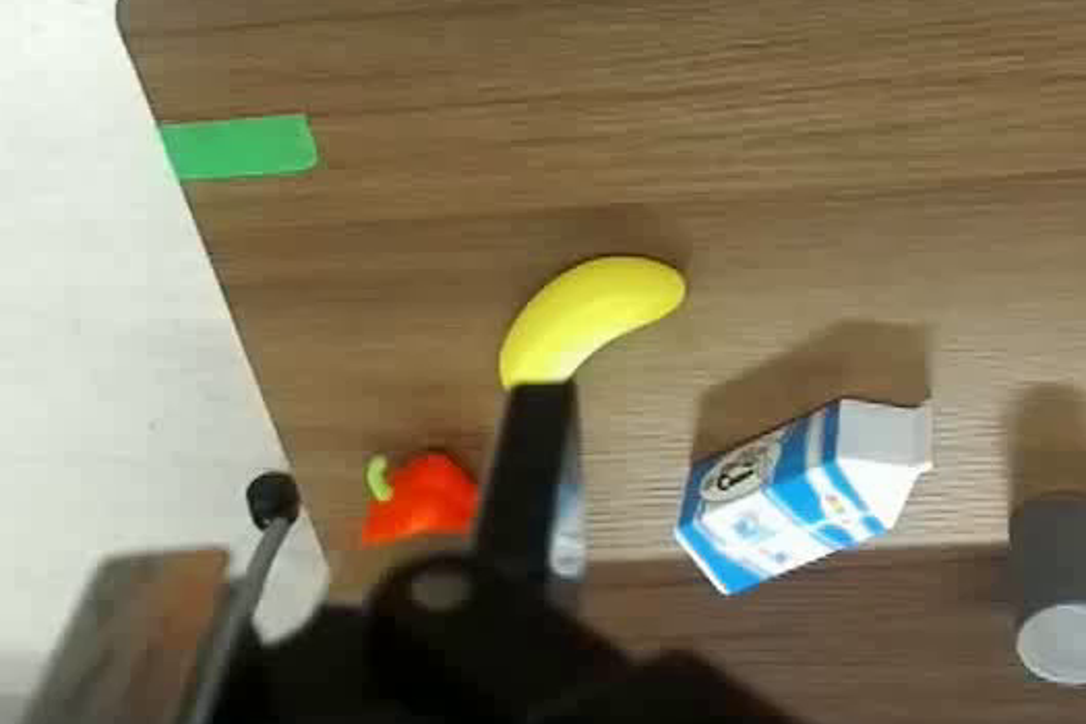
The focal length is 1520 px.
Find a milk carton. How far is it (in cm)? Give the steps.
Position in the image: (795, 499)
Opposite edges: (683, 545), (929, 436)
Size in the image = sqrt((929 - 683)^2 + (545 - 436)^2) = 269 px
Real size ≈ 10.7 cm
Depth = focal length * real size / size in the image = 1520 * 10.7 / 269 = 60.5 cm
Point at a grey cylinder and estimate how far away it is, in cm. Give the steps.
Position in the image: (1070, 638)
Opposite edges: (1062, 492), (1078, 686)
Size in the image = sqrt((1078 - 1062)^2 + (686 - 492)^2) = 195 px
Real size ≈ 7.8 cm
Depth = focal length * real size / size in the image = 1520 * 7.8 / 195 = 60.8 cm
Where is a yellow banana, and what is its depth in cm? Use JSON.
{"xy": [611, 292], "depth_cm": 56.5}
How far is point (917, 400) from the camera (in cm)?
60.3
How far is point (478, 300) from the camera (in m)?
0.603
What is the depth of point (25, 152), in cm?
155.3
